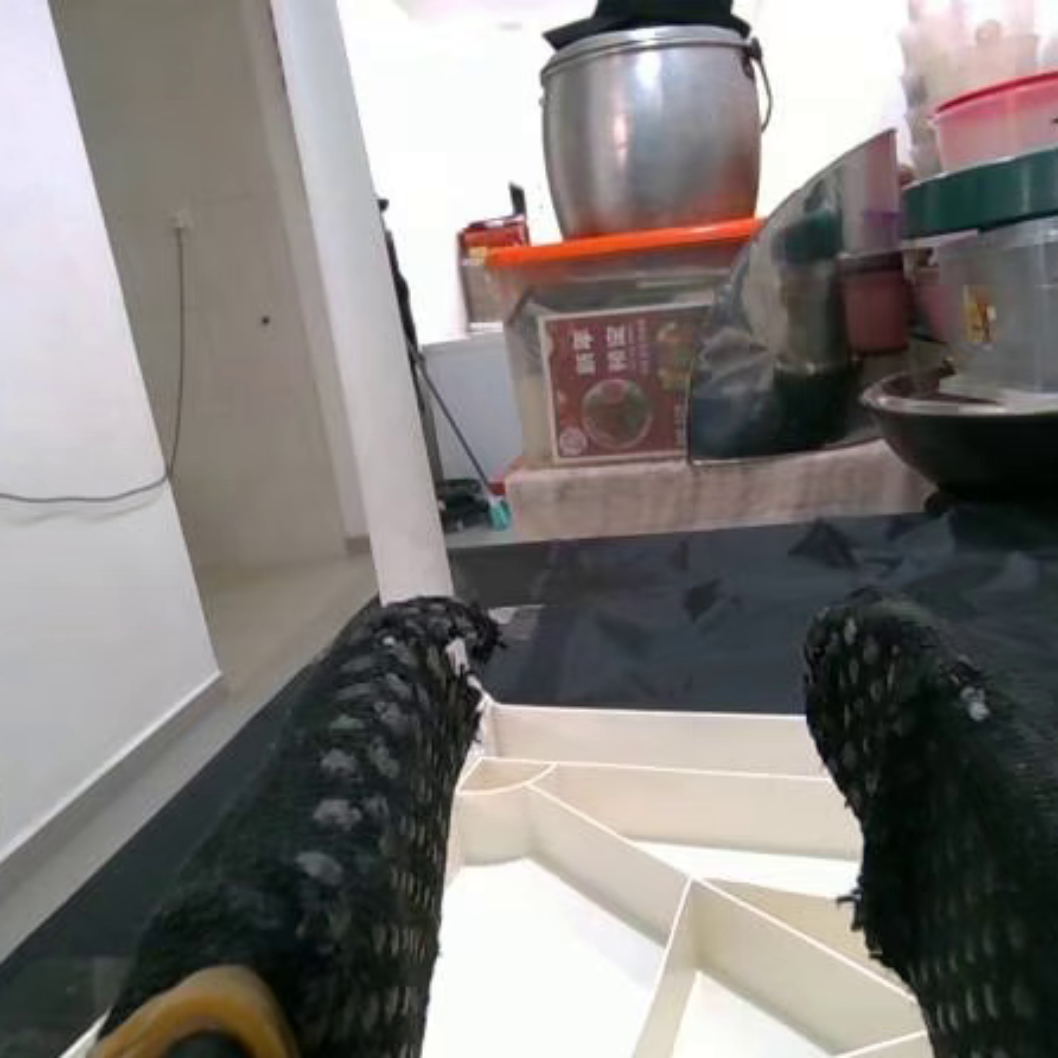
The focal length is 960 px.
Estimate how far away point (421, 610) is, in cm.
9.6
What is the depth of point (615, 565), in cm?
74.2
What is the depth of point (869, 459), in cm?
104.4
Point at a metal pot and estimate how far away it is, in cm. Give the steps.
Location: (651, 107)
Edge pixels: (544, 141), (760, 116)
Size in the image = √((760 − 544)² + (141 − 116)²) = 217 px
Actual size ≈ 25.3 cm
Distance from the camera = focal length × actual size / size in the image = 960 × 25.3 / 217 = 111.9 cm
